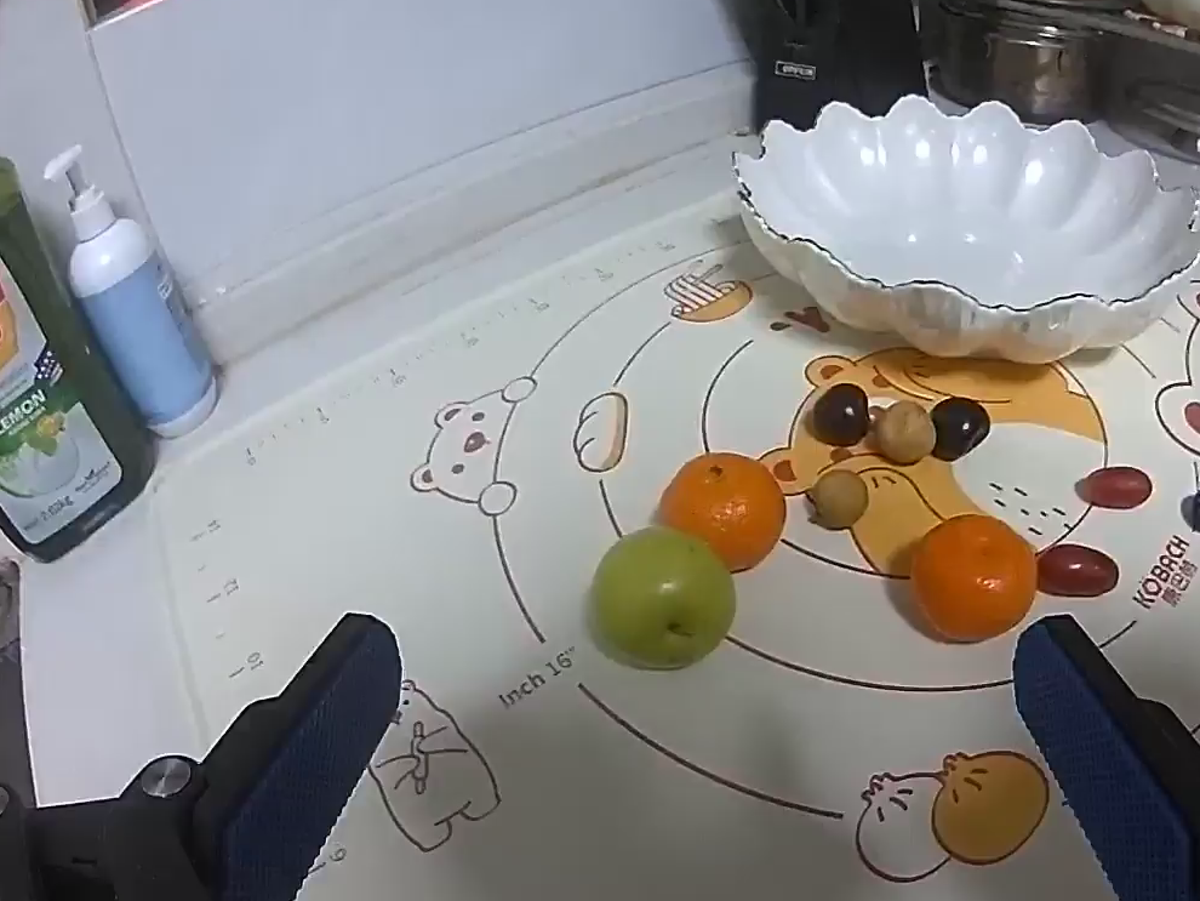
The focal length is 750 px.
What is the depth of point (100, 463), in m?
0.31
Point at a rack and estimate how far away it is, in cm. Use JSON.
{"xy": [1160, 26], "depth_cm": 52.6}
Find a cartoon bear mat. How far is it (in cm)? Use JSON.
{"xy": [716, 859], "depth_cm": 19.8}
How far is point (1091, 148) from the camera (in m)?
0.45
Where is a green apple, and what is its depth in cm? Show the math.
Pixel: (662, 598)
Endpoints: (593, 578), (731, 624)
Size in pixels = √((731 − 593)² + (624 − 578)²) = 145 px
Real size ≈ 4.8 cm
Distance = focal length × real size ÷ size in pixels = 750 × 4.8 ÷ 145 = 24.8 cm
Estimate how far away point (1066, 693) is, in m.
0.09
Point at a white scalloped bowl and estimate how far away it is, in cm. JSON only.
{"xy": [971, 246], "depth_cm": 45.7}
